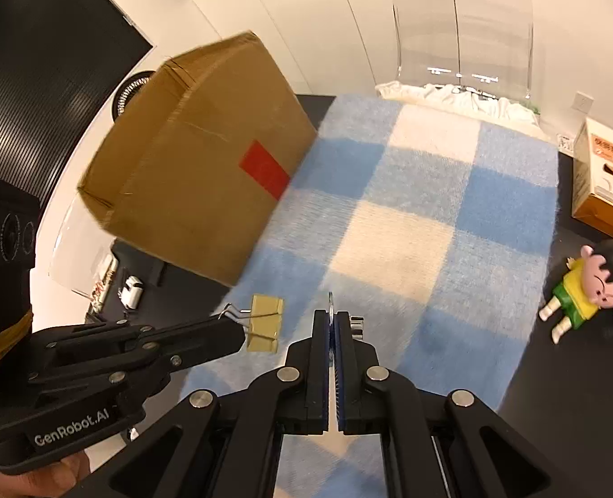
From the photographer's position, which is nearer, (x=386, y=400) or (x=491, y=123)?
(x=386, y=400)

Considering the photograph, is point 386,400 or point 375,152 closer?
point 386,400

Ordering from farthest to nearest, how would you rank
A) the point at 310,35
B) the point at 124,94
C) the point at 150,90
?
the point at 310,35, the point at 124,94, the point at 150,90

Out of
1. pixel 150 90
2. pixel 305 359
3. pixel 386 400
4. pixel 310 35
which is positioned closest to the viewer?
pixel 386 400

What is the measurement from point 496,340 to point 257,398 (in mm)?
204

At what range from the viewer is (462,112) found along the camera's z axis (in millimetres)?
264

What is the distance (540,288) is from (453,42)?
0.785 metres

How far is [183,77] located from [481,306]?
0.474m

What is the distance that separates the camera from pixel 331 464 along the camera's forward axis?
0.648 ft

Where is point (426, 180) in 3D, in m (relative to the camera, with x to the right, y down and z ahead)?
(0.122, -0.070, 0.258)

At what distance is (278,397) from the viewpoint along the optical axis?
0.067m

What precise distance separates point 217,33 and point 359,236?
1.400m

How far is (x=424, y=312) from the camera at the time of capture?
0.709ft

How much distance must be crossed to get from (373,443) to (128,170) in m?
0.447

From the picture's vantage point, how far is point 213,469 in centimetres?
5.1

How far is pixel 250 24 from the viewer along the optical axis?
35.57 inches

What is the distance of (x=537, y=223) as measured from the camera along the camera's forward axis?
7.42 inches

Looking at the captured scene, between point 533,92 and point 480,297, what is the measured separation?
733 millimetres

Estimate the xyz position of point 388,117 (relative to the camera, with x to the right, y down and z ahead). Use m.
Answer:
(0.101, -0.166, 0.310)

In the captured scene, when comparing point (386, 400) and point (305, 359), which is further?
point (305, 359)

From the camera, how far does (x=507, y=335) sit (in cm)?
17.4

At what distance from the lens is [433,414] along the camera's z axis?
6.0 cm

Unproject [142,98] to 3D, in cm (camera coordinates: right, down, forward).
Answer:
(-24.0, -21.3, 30.2)
